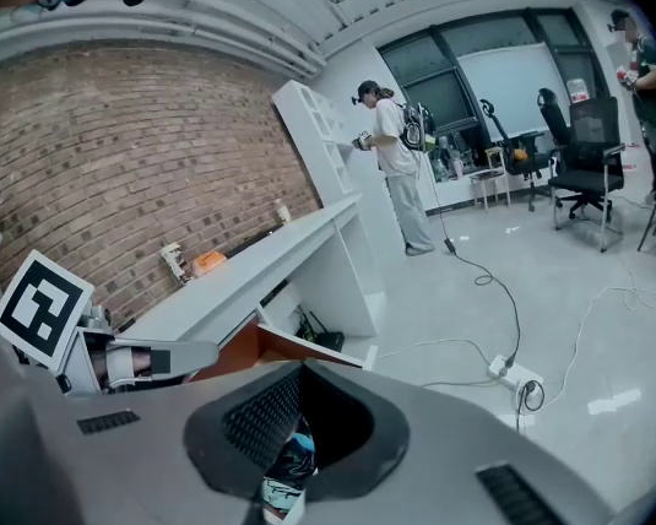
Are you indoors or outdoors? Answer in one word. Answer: Indoors
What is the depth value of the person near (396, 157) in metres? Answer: 1.36 meters
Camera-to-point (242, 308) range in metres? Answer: 0.37 meters
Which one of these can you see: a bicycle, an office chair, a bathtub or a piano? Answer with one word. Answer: Chair
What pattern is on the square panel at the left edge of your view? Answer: It has a black-and-white blocky marker pattern, with a white shape inside a black square and a white border.
